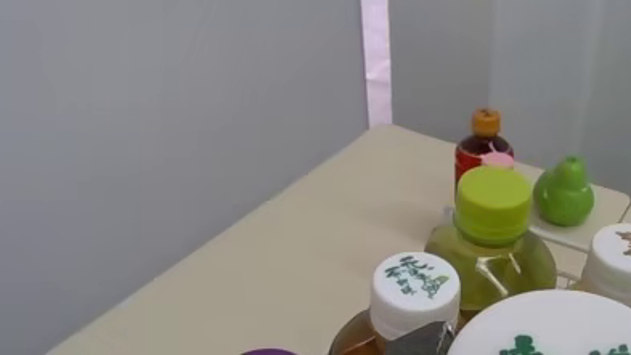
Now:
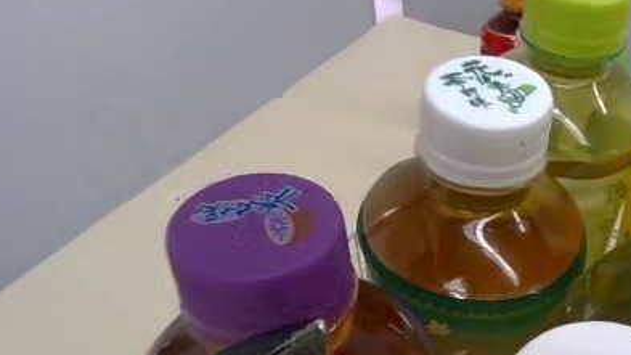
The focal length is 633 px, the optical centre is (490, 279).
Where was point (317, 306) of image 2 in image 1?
out of view
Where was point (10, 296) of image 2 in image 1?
out of view
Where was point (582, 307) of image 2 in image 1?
out of view
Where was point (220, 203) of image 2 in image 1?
out of view
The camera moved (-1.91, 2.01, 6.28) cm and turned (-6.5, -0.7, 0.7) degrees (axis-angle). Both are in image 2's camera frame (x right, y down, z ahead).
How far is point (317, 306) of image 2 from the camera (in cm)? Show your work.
Same point in image 1: out of view, so can't triangulate
Estimated depth ≈ 11.7 cm
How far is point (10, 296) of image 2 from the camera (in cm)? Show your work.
Same point in image 1: out of view, so can't triangulate
Estimated depth ≈ 48.2 cm
